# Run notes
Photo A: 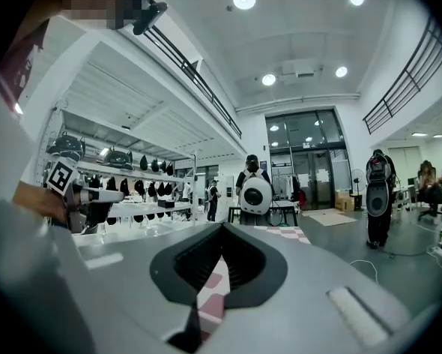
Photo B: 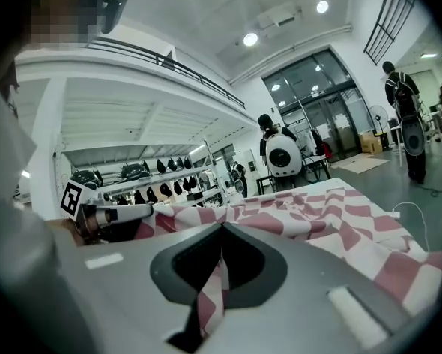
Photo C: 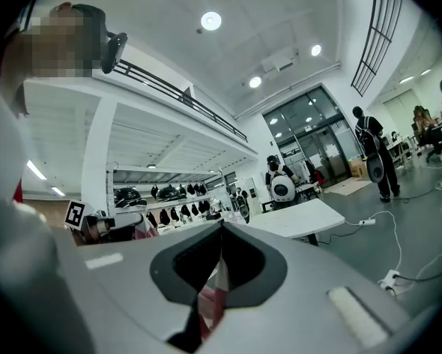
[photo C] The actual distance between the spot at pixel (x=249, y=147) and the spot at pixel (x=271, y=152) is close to 4ft.
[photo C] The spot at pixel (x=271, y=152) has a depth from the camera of 16ft.
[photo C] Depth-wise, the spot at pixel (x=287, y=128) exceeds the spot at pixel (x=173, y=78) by 6ft.
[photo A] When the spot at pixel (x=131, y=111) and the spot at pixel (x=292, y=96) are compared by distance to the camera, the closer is the spot at pixel (x=131, y=111).
